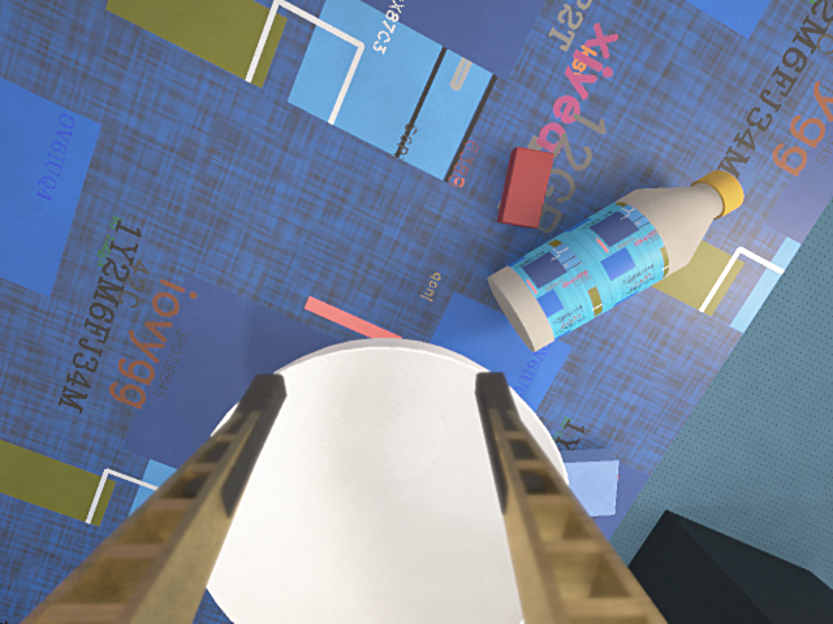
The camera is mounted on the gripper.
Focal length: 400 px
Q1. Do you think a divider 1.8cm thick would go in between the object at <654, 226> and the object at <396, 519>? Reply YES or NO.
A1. YES

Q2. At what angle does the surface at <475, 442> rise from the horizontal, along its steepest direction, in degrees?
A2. 46

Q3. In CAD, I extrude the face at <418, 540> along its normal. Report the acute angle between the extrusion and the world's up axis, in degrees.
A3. 51

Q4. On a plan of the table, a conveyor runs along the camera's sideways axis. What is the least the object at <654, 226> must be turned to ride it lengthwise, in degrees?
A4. 31

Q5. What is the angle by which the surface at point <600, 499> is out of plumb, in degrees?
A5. 90

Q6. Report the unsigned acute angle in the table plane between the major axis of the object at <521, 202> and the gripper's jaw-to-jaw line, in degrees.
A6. 80

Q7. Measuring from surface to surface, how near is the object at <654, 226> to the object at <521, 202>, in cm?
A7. 1.2

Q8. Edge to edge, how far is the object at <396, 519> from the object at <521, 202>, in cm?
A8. 10.3

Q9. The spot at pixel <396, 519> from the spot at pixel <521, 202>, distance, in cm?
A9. 26.8

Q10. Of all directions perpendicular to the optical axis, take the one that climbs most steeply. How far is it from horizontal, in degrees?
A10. 12

